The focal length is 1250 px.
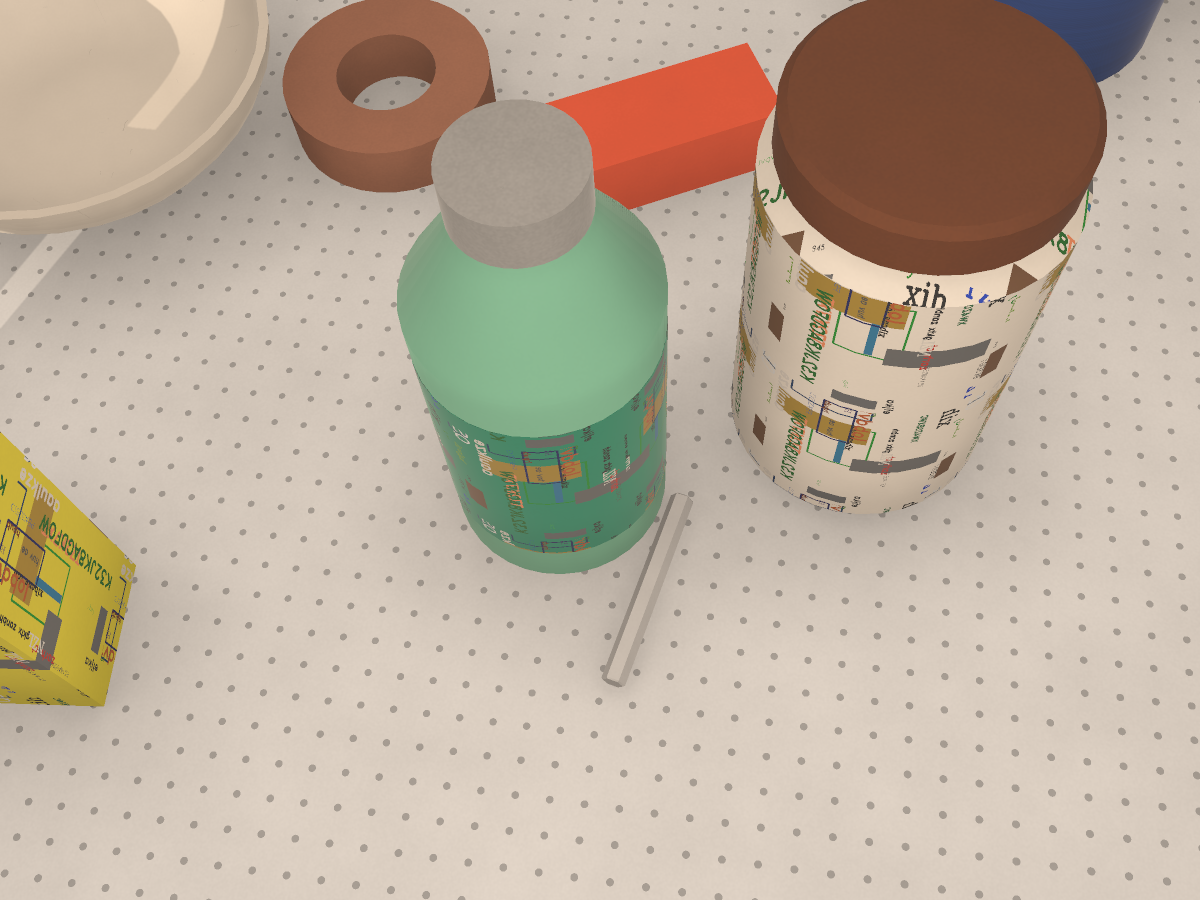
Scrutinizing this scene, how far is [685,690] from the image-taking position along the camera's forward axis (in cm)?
32.3

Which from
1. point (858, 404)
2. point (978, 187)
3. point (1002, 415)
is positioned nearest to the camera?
point (978, 187)

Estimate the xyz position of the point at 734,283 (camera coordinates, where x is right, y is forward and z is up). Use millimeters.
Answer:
(41, 379, 51)

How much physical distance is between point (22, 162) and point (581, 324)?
0.833 ft

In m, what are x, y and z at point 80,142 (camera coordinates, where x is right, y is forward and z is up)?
(-0.171, 0.410, 0.101)

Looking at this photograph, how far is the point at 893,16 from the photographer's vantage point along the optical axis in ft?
0.838

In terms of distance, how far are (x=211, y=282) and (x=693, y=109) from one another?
15.8 centimetres

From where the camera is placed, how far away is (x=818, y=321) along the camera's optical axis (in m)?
0.266

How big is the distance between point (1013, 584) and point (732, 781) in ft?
0.304

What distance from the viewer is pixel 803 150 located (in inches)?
9.47

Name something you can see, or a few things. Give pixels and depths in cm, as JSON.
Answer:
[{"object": "jar", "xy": [905, 241], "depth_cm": 23.5}, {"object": "bottle", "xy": [539, 341], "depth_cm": 24.7}]

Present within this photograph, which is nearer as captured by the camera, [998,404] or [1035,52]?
[1035,52]

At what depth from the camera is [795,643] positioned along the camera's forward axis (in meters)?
0.328

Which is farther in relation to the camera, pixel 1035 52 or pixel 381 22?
pixel 381 22

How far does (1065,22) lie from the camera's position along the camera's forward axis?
1.249ft

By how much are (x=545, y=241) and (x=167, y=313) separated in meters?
0.196

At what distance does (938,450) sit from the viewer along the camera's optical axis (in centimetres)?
30.9

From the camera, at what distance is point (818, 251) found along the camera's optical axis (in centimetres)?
25.1
